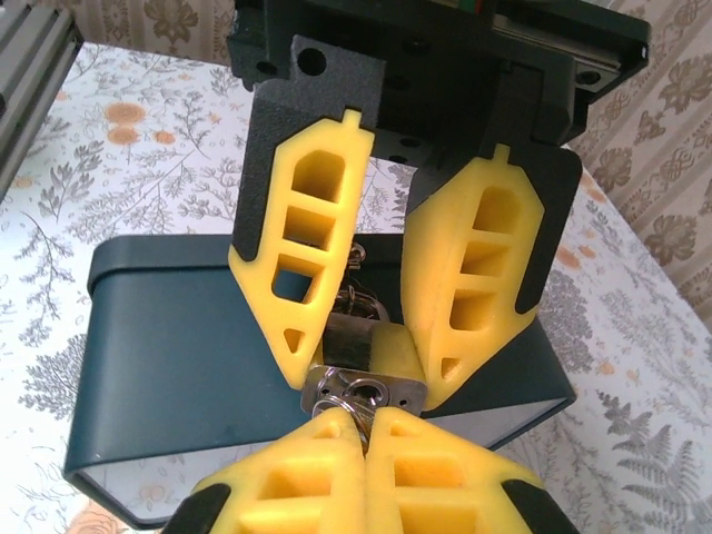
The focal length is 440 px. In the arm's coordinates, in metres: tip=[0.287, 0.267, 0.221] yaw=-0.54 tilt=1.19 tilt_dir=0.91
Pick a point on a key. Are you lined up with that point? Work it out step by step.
Key: pixel (354, 403)
Spot straight below the gripper: below the image
Gap right in the image ~ -0.002 m
Gap up in the image ~ 0.007 m
Image right, in the arm's axes = (cos(yaw), sin(yaw)) = (cos(-0.54), sin(-0.54)) = (0.858, -0.514)
Image up, in the arm's axes = (-sin(yaw), cos(yaw)) = (0.514, 0.858)
Move = gap right * image right + gap up * image up = -0.002 * (0.858, -0.514) + 0.007 * (0.514, 0.858) = (0.002, 0.007) m
Goal = tip + move = (0.287, 0.267) + (0.002, 0.007) = (0.289, 0.274) m
Distance to move = sqrt(0.002**2 + 0.007**2) = 0.007 m
Lined up (within 0.02 m)? 0.007 < 0.02, so yes
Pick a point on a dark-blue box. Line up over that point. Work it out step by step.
Dark-blue box: pixel (178, 345)
Spot straight below the gripper: below the image
Gap right in the image ~ -0.049 m
Gap up in the image ~ 0.036 m
Image right, in the arm's axes = (cos(yaw), sin(yaw)) = (cos(-0.54), sin(-0.54)) = (0.858, -0.514)
Image up, in the arm's axes = (-sin(yaw), cos(yaw)) = (0.514, 0.858)
Move = gap right * image right + gap up * image up = -0.049 * (0.858, -0.514) + 0.036 * (0.514, 0.858) = (-0.024, 0.056) m
Goal = tip + move = (0.287, 0.267) + (-0.024, 0.056) = (0.263, 0.323) m
Distance to move = sqrt((-0.024)**2 + 0.056**2) = 0.061 m
Lined up to begin with (within 0.02 m)? 0.061 >= 0.02, so no
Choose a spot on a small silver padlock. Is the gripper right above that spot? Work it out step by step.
Small silver padlock: pixel (363, 376)
Spot straight below the gripper: below the image
Gap right in the image ~ -0.001 m
Gap up in the image ~ 0.013 m
Image right, in the arm's axes = (cos(yaw), sin(yaw)) = (cos(-0.54), sin(-0.54)) = (0.858, -0.514)
Image up, in the arm's axes = (-sin(yaw), cos(yaw)) = (0.514, 0.858)
Move = gap right * image right + gap up * image up = -0.001 * (0.858, -0.514) + 0.013 * (0.514, 0.858) = (0.006, 0.012) m
Goal = tip + move = (0.287, 0.267) + (0.006, 0.012) = (0.293, 0.279) m
Distance to move = sqrt(0.006**2 + 0.012**2) = 0.013 m
Lined up (within 0.02 m)? 0.013 < 0.02, so yes
